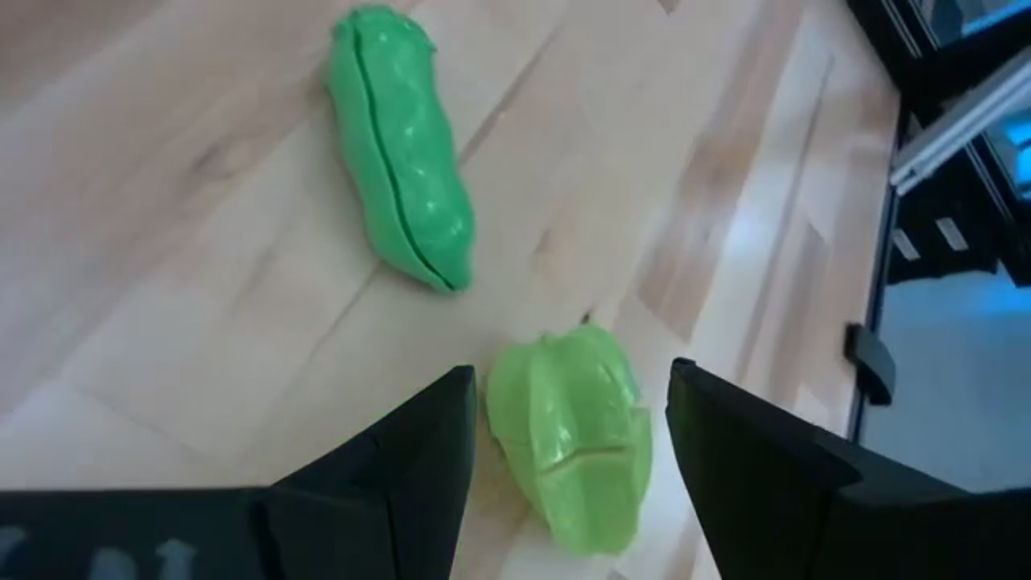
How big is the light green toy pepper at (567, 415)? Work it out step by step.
Actual span ≈ 7.2 cm
Edge pixels: (538, 342), (622, 550)
Span in pixels = √((622 - 538)² + (550 - 342)²) = 224 px
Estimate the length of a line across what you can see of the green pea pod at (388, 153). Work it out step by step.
Actual span ≈ 3.1 cm
Edge pixels: (347, 163), (452, 138)
Span in pixels = √((452 - 347)² + (163 - 138)²) = 108 px
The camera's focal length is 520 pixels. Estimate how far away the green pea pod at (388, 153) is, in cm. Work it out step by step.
Distance = focal length × actual span / span in pixels = 520 × 3.1 / 108 = 14.9 cm
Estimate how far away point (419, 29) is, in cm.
15.9
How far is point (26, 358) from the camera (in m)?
0.115
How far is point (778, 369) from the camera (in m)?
0.278
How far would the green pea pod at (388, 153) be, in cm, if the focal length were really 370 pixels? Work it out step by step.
Distance = focal length × actual span / span in pixels = 370 × 3.1 / 108 = 10.6 cm
